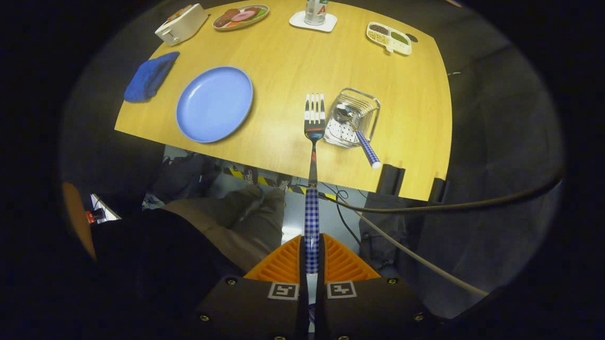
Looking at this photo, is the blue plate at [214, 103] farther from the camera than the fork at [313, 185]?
yes
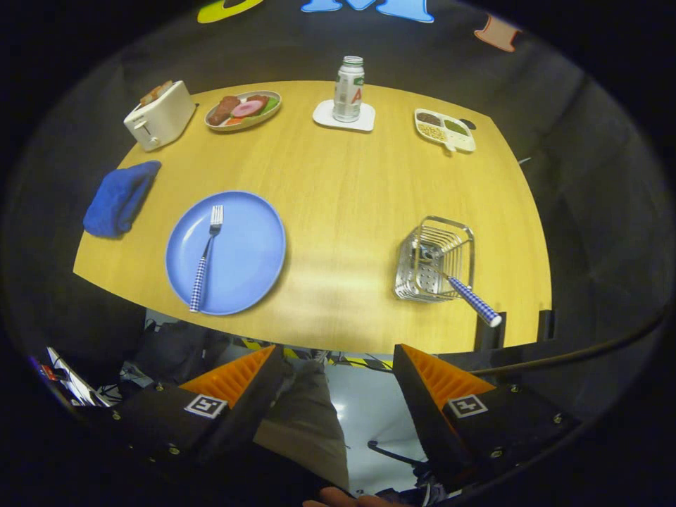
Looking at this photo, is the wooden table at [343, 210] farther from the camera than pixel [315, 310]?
yes
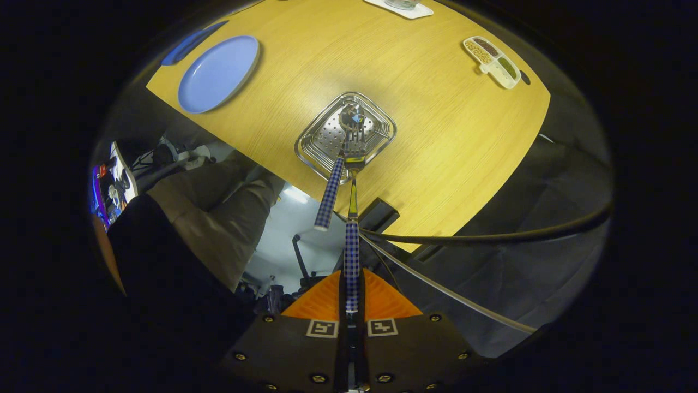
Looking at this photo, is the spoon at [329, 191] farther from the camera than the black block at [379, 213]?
no
